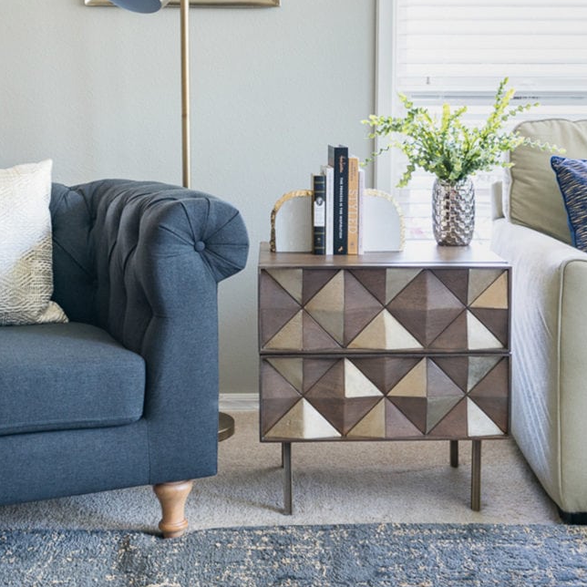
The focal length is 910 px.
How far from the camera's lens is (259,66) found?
285 centimetres

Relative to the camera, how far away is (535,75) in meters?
2.91

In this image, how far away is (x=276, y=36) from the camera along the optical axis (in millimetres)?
2836

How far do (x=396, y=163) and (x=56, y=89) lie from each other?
110cm

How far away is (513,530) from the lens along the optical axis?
204 centimetres

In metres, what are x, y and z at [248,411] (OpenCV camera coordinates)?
(-0.15, 0.39, 2.98)

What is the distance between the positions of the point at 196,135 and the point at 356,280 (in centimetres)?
102

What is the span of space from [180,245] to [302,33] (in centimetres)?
122

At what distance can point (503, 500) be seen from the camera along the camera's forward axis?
2.24 m

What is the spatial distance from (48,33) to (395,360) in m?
1.54

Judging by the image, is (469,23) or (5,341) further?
(469,23)

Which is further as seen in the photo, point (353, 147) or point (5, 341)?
point (353, 147)

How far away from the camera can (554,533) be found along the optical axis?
2.02 m

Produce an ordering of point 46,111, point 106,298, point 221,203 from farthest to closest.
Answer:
point 46,111 → point 106,298 → point 221,203

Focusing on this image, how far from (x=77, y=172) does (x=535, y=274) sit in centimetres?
150

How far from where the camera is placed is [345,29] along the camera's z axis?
2838 millimetres

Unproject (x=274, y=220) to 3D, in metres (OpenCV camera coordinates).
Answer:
(-0.05, -0.19, 2.29)

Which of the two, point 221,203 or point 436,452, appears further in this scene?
point 436,452

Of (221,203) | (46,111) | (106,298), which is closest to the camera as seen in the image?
(221,203)

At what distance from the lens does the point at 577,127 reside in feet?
8.55

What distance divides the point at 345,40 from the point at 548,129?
70 cm

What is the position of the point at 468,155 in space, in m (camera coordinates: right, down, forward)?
(0.45, -0.36, 2.36)

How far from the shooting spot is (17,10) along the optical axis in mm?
2784
